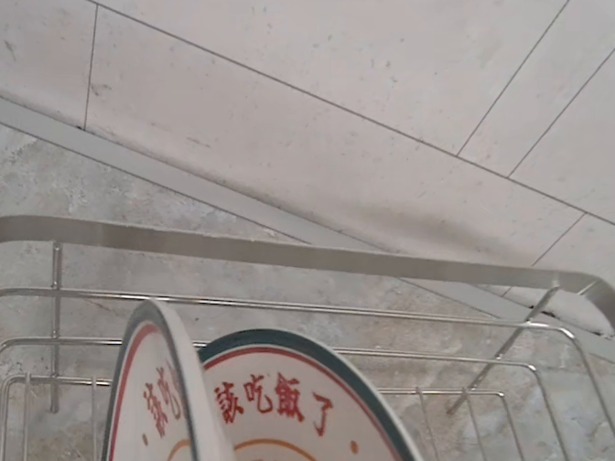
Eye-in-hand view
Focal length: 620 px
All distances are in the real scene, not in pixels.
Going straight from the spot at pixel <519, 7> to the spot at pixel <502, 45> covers 2 cm.
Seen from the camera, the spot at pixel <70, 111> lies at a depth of 43 cm.
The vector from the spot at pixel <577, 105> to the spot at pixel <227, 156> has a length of 22 cm.
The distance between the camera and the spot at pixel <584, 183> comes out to 42 cm.
